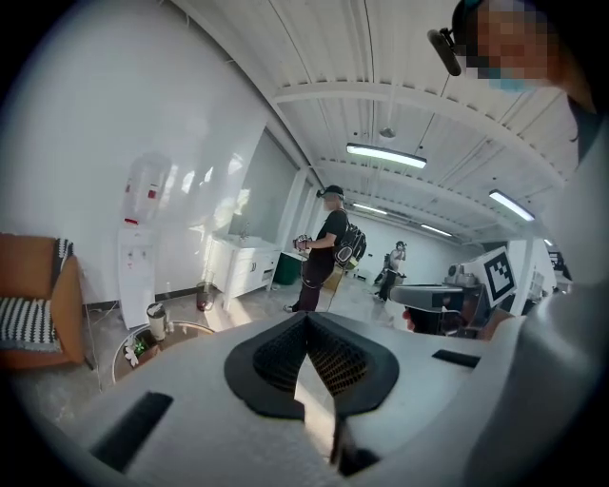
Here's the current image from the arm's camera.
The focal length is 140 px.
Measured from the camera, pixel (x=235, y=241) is 1.65m away.
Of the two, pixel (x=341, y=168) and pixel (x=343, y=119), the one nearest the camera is pixel (x=343, y=119).
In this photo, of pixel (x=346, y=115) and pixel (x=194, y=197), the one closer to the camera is pixel (x=194, y=197).
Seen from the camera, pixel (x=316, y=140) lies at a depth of 2.39m.
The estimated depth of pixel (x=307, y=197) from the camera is 4.15m.
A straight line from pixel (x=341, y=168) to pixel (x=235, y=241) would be 2.69m long.
